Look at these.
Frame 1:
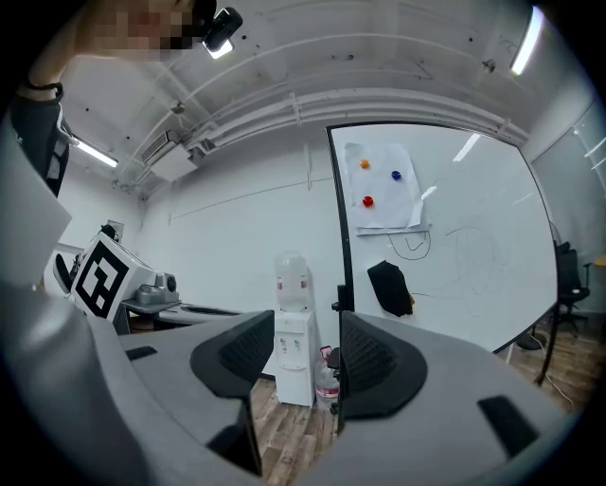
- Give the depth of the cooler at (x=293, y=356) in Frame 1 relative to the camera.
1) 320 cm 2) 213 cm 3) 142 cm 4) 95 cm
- 4) 95 cm
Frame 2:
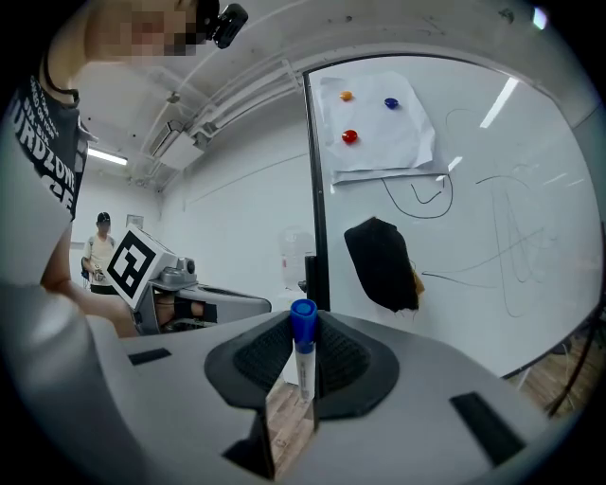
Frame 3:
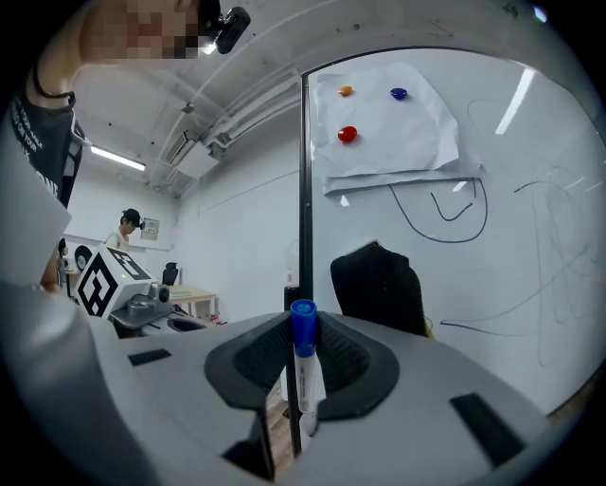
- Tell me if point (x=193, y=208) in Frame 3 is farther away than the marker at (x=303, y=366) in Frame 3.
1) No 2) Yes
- 2) Yes
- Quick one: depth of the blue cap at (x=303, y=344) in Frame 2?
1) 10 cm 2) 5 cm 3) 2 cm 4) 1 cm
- 1) 10 cm
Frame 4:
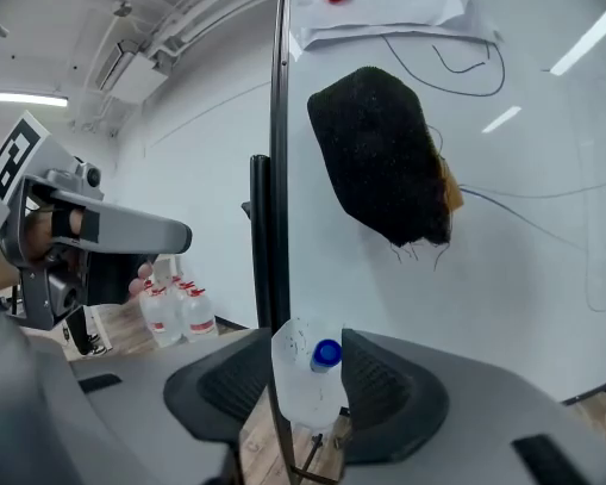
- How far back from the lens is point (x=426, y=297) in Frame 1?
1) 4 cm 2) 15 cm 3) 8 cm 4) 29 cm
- 4) 29 cm
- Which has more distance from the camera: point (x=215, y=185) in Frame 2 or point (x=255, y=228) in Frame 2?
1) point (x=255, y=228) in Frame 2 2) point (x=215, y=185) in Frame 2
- 2) point (x=215, y=185) in Frame 2
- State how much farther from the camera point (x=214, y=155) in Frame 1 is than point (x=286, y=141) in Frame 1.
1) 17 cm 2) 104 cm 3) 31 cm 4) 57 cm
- 3) 31 cm
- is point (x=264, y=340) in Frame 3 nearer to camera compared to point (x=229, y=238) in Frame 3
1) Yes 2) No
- 1) Yes
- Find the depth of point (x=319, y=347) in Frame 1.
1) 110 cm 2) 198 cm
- 1) 110 cm
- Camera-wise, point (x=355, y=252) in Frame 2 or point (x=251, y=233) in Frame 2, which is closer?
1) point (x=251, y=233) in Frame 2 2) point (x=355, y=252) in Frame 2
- 2) point (x=355, y=252) in Frame 2
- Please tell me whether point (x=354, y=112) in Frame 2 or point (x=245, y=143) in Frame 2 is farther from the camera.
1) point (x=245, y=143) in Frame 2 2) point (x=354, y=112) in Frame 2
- 1) point (x=245, y=143) in Frame 2
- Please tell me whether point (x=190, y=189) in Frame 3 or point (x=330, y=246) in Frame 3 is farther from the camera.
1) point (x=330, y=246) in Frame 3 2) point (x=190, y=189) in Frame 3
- 2) point (x=190, y=189) in Frame 3
